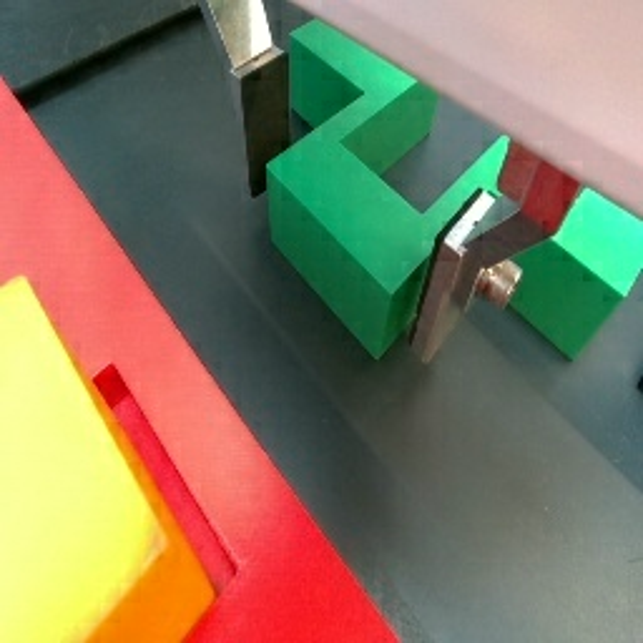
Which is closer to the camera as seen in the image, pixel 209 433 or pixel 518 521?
pixel 209 433

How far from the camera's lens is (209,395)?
77 mm

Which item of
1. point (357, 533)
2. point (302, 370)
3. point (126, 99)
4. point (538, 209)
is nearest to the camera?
point (538, 209)

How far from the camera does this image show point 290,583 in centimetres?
6.3

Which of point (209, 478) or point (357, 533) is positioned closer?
point (209, 478)

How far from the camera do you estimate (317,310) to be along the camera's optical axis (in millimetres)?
153

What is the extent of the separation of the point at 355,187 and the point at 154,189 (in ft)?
0.319

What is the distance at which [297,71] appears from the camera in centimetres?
19.3

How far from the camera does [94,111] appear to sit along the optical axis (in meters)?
0.205

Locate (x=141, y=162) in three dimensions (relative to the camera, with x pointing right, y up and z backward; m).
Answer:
(-0.083, 0.059, -0.188)

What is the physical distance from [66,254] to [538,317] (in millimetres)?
155

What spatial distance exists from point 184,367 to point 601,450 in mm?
136

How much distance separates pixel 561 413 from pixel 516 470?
26mm

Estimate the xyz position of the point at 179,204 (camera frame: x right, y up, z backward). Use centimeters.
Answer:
(-6.0, 4.0, -17.7)

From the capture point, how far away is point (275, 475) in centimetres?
7.0

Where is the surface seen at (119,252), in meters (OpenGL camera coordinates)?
(-0.046, 0.013, -0.092)

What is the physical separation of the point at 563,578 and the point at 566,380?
0.174 ft

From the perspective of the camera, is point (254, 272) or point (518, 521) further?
point (254, 272)

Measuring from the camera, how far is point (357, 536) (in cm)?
11.8

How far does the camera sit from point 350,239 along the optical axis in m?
0.129

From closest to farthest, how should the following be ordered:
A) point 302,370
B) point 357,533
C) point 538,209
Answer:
point 538,209 < point 357,533 < point 302,370

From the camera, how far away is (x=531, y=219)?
96mm

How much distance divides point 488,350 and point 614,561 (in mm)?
60
